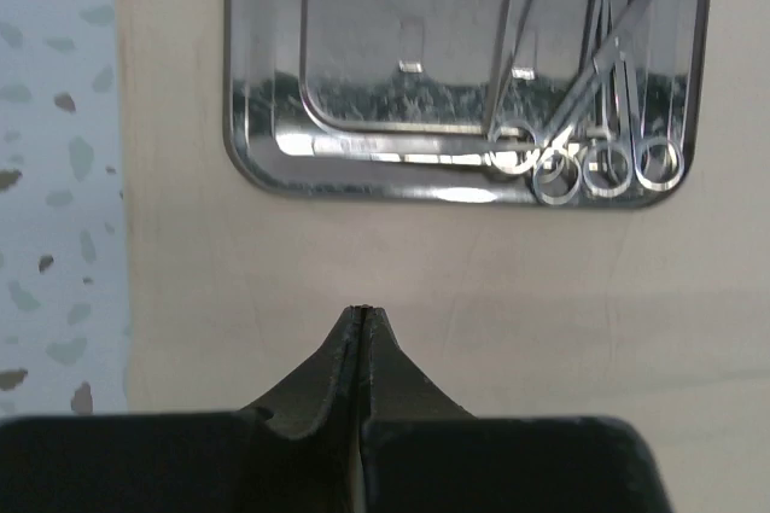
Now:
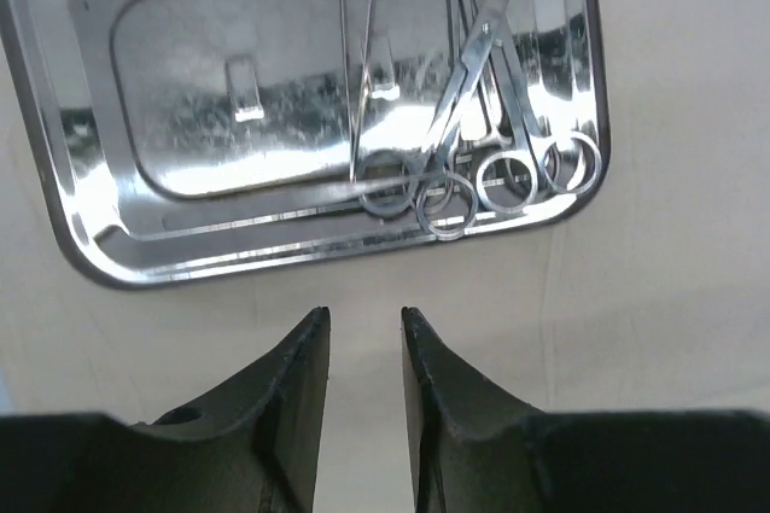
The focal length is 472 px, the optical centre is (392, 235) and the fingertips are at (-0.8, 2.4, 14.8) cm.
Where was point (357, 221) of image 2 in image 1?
[476, 176]
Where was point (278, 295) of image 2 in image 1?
[396, 222]
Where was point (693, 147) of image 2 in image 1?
[751, 172]
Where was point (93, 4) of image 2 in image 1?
out of view
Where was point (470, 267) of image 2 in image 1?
[561, 233]
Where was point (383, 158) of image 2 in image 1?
[512, 128]
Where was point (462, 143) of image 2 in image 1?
[578, 130]
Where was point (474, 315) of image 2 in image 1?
[556, 274]
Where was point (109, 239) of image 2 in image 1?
[260, 147]
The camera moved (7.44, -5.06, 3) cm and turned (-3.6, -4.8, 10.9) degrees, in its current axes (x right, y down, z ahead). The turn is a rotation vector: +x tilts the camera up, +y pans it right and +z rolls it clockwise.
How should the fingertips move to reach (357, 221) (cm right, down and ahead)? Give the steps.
In image 1: (476, 176)
Lens distortion: small
Without the rotation = (476, 176) rotated by (3.6, 4.8, -10.9) degrees = (502, 125)
Parallax in x = 502 - 357 = 145 px
Pixels from centre = 502 - 392 = 110 px
Depth = (focal length * move right - pixels from centre * move ahead) / parallax = (472 * 7.44 - 110 * 3) / 145 = (3511.68 - 330) / 145 = 3181.68 / 145 = 21.9 cm
Right of the camera = (x - centre x) * depth / focal length = (357 - 392) * 21.9 / 472 = -1.6 cm
Down from the camera = (y - centre y) * depth / focal length = (221 - 235) * 21.9 / 472 = -0.6 cm
From the fingertips = (right, down, depth) - fingertips = (-1.6, -0.6, 21.9) - (-0.8, 2.4, 14.8) = (-0.8, -3.0, 7.1) cm
Between the fingers? no
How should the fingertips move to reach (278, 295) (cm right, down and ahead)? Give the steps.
In image 1: (396, 222)
Lens distortion: small
Without the rotation = (396, 222) rotated by (3.6, 4.8, -10.9) degrees = (430, 188)
Parallax in x = 430 - 278 = 152 px
Pixels from centre = 430 - 392 = 38 px
Depth = (focal length * move right - pixels from centre * move ahead) / parallax = (472 * 7.44 - 38 * 3) / 152 = (3511.68 - 114) / 152 = 3397.68 / 152 = 22.4 cm
Right of the camera = (x - centre x) * depth / focal length = (278 - 392) * 22.4 / 472 = -5.4 cm
Down from the camera = (y - centre y) * depth / focal length = (295 - 235) * 22.4 / 472 = 2.8 cm
From the fingertips = (right, down, depth) - fingertips = (-5.4, 2.8, 22.4) - (-0.8, 2.4, 14.8) = (-4.6, 0.4, 7.6) cm
Between the fingers? no
